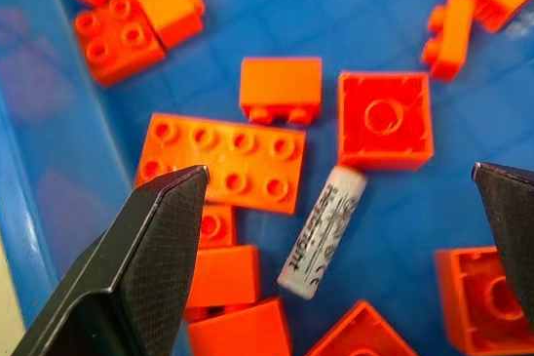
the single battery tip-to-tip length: 47 mm
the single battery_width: 13 mm
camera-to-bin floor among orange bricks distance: 171 mm
